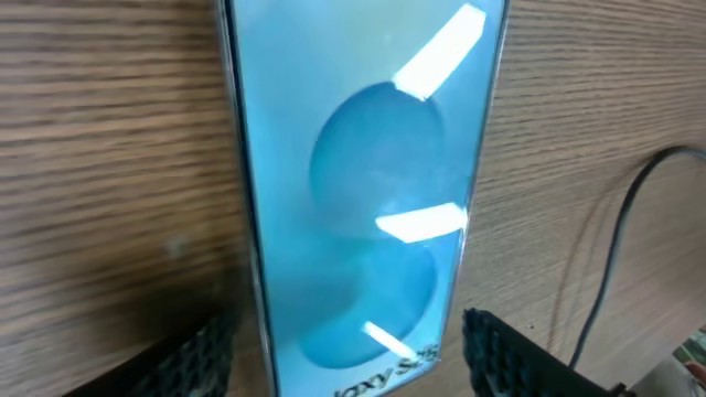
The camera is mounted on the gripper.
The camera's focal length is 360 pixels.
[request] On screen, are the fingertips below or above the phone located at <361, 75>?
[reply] Below.
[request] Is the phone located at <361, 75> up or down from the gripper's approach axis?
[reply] Up.
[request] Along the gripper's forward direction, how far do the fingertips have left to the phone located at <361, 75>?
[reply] Approximately 12 mm.
